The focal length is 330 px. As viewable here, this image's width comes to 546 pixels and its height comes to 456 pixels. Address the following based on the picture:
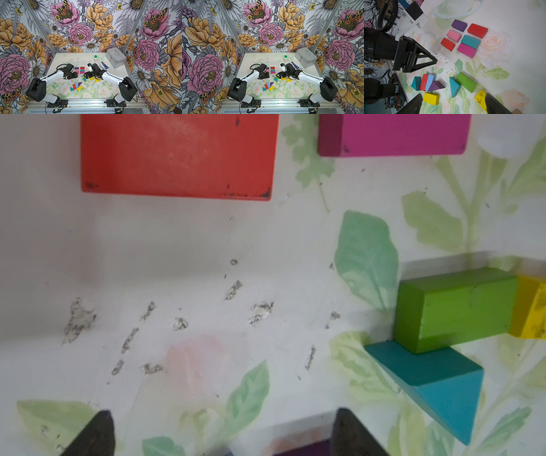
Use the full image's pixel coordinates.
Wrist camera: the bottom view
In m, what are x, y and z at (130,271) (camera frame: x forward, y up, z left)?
(0.114, 0.005, 0.052)

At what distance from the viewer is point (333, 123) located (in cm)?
12.0

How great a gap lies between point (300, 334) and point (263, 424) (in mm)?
43

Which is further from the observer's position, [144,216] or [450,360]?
[450,360]

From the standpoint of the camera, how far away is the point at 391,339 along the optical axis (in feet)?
0.60

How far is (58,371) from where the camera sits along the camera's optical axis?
0.12 metres

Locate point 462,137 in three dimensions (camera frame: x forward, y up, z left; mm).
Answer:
(140, 57, -75)

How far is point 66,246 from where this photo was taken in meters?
0.10

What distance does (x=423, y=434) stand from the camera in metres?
0.22

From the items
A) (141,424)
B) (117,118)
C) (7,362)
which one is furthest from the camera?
(141,424)

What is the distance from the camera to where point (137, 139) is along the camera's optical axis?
8.9cm

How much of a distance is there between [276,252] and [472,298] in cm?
10.1

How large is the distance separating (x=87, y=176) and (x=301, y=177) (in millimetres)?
79

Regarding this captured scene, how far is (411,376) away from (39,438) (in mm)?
151

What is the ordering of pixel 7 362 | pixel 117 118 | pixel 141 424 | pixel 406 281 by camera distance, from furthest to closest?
pixel 406 281 → pixel 141 424 → pixel 7 362 → pixel 117 118

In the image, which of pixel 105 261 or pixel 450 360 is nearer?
pixel 105 261

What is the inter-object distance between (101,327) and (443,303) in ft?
0.48

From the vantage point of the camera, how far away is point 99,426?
8.6 centimetres

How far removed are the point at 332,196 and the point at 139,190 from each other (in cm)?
8.0

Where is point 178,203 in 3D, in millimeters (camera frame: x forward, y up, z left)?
(114, 28, 35)

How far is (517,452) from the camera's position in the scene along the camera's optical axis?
0.878 ft

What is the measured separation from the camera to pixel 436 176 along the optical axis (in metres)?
0.16

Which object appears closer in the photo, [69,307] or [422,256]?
[69,307]
